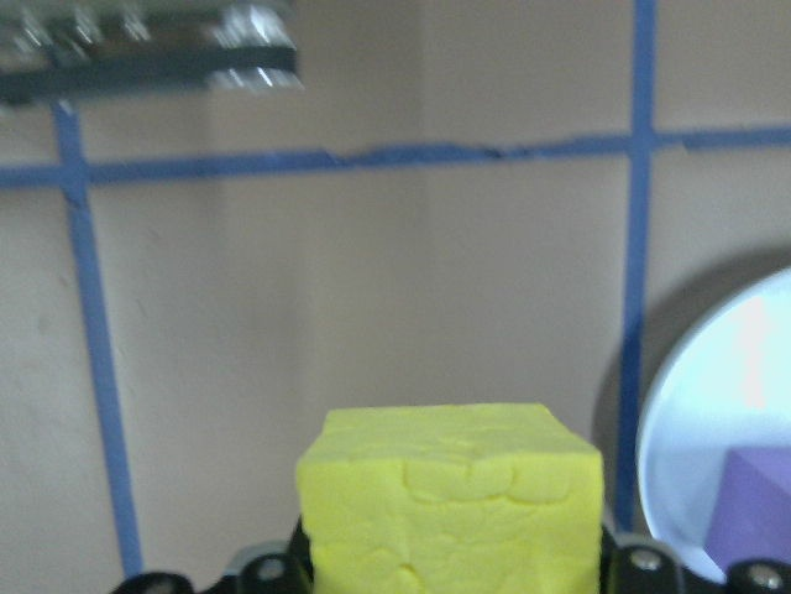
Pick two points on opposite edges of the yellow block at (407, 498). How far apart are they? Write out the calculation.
True span ≈ 6.0 cm
Edges: (299, 498), (602, 498)
Span in pixels = 602 − 299 = 303 px
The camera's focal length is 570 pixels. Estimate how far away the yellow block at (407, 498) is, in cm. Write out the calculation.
Depth = focal length × true span ÷ span in pixels = 570 × 6.0 ÷ 303 = 11.3 cm
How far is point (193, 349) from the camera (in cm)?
27.9
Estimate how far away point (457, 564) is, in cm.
11.4
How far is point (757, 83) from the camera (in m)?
0.27
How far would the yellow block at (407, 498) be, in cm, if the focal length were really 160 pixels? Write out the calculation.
Depth = focal length × true span ÷ span in pixels = 160 × 6.0 ÷ 303 = 3.2 cm
